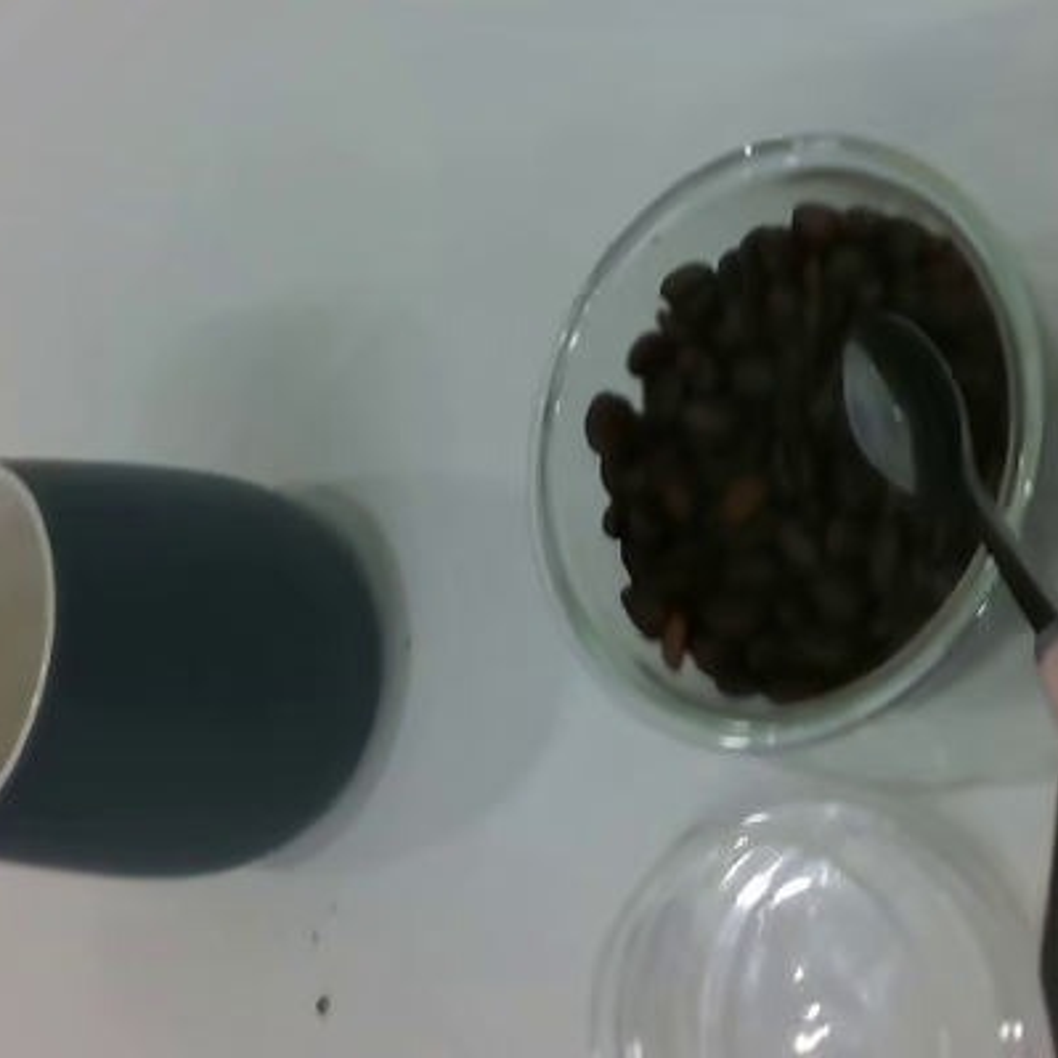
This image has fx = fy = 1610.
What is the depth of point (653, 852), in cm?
32.7
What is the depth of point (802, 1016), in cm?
29.8
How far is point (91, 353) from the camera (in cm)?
49.4
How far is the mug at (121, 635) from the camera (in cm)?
34.8
